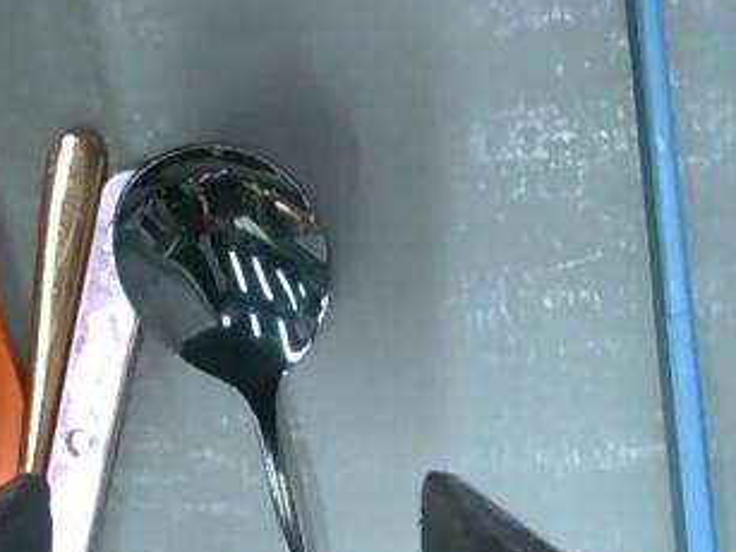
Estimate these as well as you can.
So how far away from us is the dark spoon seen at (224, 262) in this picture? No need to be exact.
~0.16 meters
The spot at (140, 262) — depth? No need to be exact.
~0.16 meters
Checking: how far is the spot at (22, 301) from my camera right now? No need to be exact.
~0.19 meters
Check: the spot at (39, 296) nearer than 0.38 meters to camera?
yes
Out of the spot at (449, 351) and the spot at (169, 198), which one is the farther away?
the spot at (449, 351)
